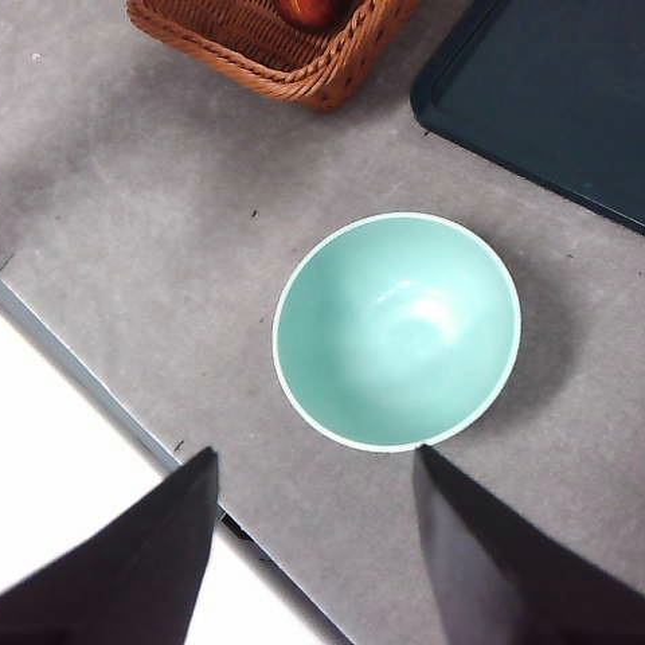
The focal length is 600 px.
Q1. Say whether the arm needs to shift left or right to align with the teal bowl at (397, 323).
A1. The teal bowl at (397, 323) is positioned to the gripper's right.

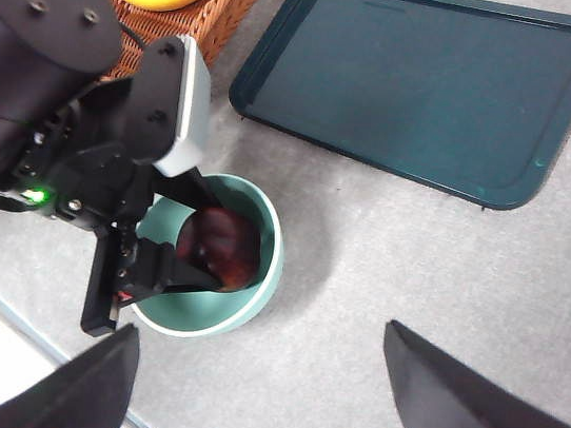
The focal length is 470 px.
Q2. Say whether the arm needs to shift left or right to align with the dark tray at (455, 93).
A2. The dark tray at (455, 93) is positioned to the gripper's right.

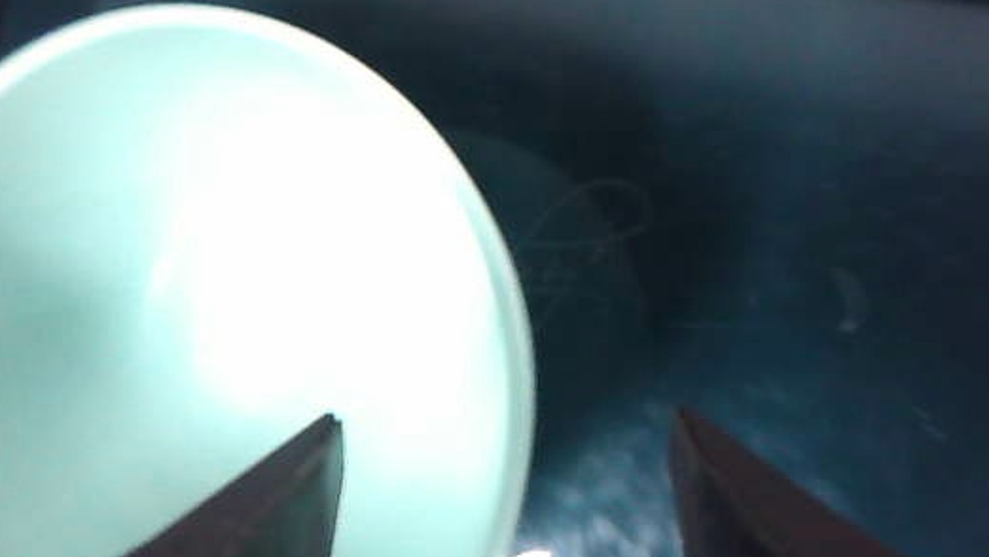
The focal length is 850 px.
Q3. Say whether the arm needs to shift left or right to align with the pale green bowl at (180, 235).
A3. The pale green bowl at (180, 235) is positioned to the gripper's left.

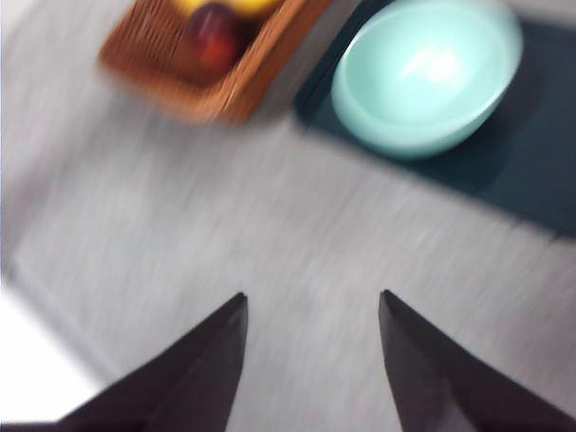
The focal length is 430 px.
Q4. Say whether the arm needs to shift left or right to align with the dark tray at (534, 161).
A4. The dark tray at (534, 161) is positioned to the gripper's right.

